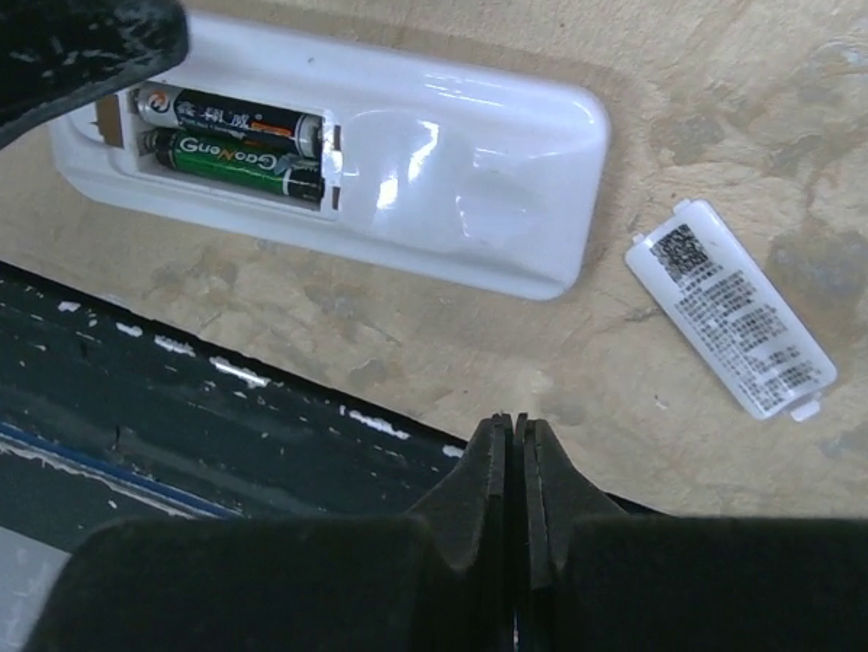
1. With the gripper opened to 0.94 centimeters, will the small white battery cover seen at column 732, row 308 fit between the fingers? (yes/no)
No.
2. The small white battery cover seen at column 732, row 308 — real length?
6.0 centimeters.
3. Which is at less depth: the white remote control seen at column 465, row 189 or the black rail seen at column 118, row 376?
The white remote control.
